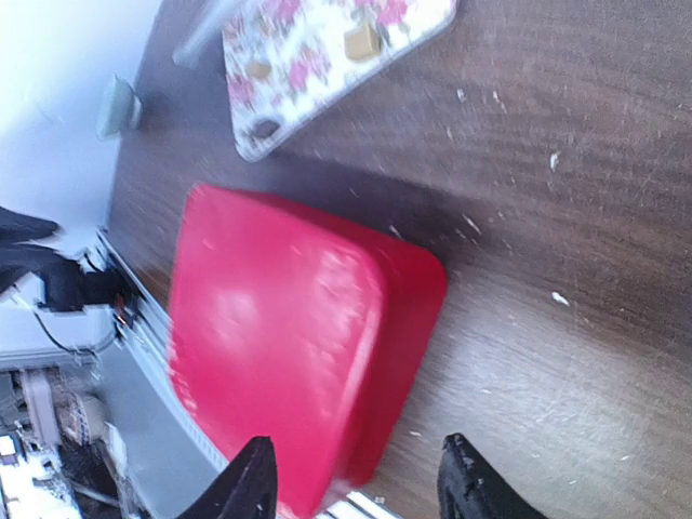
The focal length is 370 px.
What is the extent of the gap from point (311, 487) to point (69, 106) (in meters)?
0.743

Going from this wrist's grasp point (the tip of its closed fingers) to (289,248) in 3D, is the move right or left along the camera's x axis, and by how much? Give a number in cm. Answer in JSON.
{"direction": "left", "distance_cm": 3.2}

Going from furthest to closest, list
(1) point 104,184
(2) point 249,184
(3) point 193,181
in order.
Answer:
(1) point 104,184, (3) point 193,181, (2) point 249,184

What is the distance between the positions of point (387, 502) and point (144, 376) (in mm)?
427

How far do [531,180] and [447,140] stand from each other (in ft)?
0.178

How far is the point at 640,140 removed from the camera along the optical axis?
0.132 metres

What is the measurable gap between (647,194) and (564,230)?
1.84 inches

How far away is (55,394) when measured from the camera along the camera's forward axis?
1.984 feet

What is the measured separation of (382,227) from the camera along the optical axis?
225 millimetres

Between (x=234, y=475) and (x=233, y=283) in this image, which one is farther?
(x=233, y=283)

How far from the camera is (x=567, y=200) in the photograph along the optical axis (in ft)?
0.517

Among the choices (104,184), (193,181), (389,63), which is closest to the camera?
(389,63)

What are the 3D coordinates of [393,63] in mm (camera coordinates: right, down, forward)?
(28, -129, 219)

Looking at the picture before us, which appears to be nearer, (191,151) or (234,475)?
(234,475)

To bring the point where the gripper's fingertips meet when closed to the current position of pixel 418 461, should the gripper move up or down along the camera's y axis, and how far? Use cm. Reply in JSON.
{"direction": "down", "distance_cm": 7.4}

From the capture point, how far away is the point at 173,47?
452 mm

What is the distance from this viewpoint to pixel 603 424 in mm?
141

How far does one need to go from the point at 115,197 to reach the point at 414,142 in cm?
60.8

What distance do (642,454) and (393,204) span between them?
0.202m

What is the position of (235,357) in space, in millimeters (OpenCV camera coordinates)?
(-70, 61, 210)

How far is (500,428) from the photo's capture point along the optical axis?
0.175 m

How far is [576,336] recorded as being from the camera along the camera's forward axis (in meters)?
0.154

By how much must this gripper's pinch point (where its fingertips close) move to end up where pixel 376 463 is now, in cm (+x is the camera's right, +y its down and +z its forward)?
(1.6, 8.3, 12.8)

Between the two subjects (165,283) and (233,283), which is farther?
(165,283)

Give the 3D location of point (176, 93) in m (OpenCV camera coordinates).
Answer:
(-0.236, -0.222, 0.425)

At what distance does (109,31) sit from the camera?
19.97 inches

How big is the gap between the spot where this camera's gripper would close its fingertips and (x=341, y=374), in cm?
6.7
